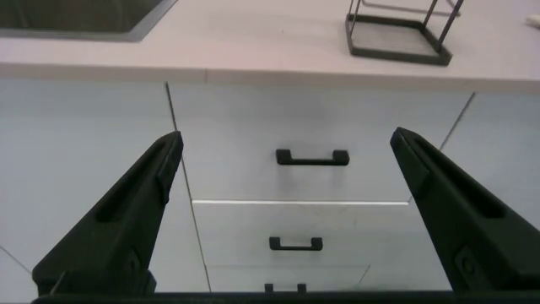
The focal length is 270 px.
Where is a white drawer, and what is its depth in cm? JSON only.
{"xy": [231, 279], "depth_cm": 62.3}
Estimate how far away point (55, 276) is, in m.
0.063
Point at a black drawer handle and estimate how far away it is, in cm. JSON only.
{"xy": [340, 160], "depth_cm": 37.0}
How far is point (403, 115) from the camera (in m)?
0.339
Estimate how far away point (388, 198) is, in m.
0.451
